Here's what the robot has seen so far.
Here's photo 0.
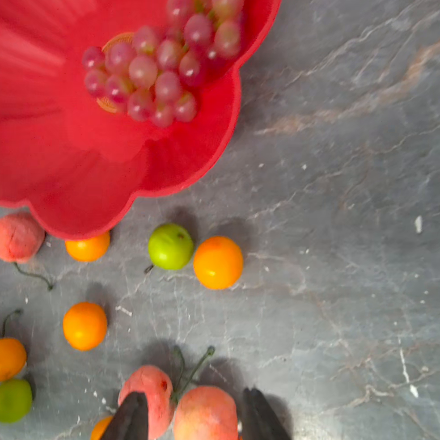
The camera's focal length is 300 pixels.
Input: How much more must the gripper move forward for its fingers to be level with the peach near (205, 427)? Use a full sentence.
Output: The peach near (205, 427) lies ahead of the gripper tips, along the gripper axis, by 4.7 cm.
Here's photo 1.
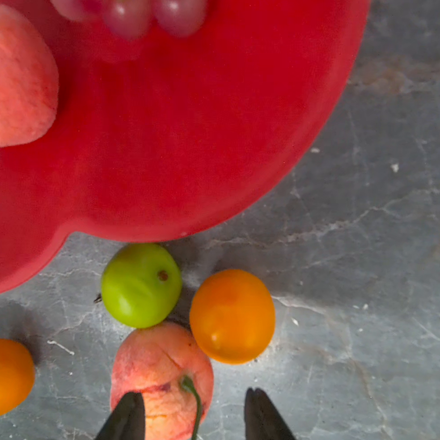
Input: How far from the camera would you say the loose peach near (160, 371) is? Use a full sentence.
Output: Seen from the camera, the loose peach near (160, 371) lies at a depth of 11.0 cm.
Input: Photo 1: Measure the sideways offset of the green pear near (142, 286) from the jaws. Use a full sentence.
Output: Relative to the jaws, the side-to-side position of the green pear near (142, 286) is 1.7 cm to the left.
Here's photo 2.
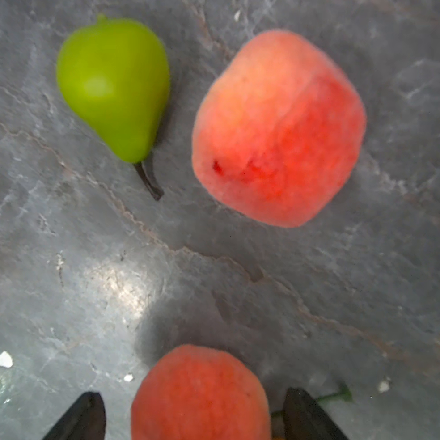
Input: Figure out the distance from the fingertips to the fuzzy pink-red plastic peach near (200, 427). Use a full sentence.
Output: From the end effector fingertips to the fuzzy pink-red plastic peach near (200, 427) it is 1.9 cm.
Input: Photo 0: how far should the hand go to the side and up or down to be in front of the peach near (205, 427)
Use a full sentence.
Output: To line the gripper up with the peach near (205, 427), it should move 0.9 cm to the right and 8.6 cm down.
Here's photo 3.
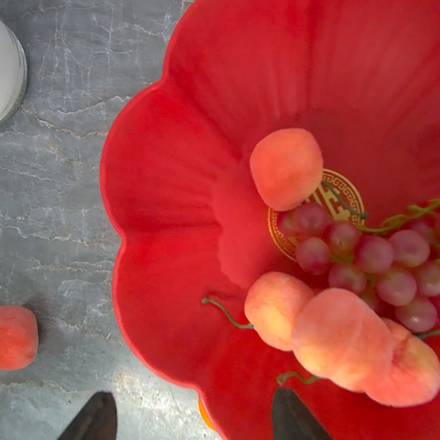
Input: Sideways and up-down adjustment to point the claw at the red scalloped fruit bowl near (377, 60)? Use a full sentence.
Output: In the wrist camera view, aligning the jaws with the red scalloped fruit bowl near (377, 60) takes a move of 10.9 cm to the right and 9.3 cm up.
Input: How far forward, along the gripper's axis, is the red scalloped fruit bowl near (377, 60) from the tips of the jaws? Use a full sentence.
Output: Depth-wise, along the approach, the red scalloped fruit bowl near (377, 60) lies in front of the fingers by 13.4 cm.
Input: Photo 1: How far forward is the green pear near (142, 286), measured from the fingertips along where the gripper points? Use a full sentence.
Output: Ignoring sideways offset, the green pear near (142, 286) is ahead of the fingertips along the gripper's axis by 2.7 cm.
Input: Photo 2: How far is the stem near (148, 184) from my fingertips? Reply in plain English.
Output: Straight-line range from the fingertips to the stem near (148, 184): 6.8 cm.
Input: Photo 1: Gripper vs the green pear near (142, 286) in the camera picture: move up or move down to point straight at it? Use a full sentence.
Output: In image space, the end effector points at the green pear near (142, 286) after moving up.
